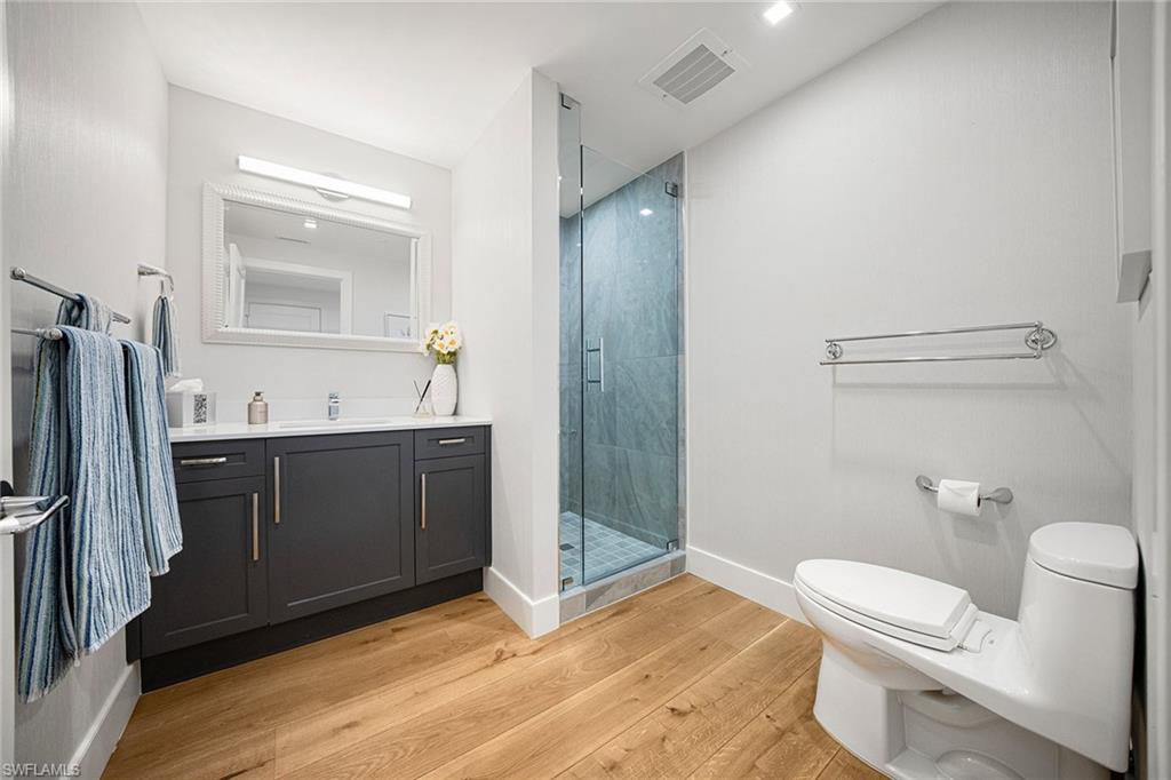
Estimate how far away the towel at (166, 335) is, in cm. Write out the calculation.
Edge pixels: (160, 294), (166, 377)
True size: about 31.5 cm
Size in pixels = sqrt((166 - 160)^2 + (377 - 294)^2) = 83 px
Focal length: about 390 px
Depth = focal length * true size / size in pixels = 390 * 31.5 / 83 = 148.0 cm
